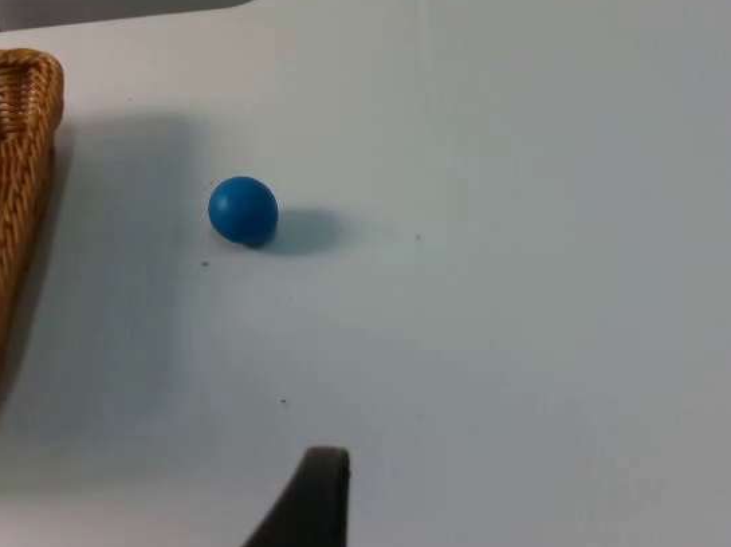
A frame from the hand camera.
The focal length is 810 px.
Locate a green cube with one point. No green cube in this image
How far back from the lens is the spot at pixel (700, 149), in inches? Approx. 21.8 inches
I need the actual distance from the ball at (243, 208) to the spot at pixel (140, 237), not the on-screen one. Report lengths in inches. Approx. 3.5 inches
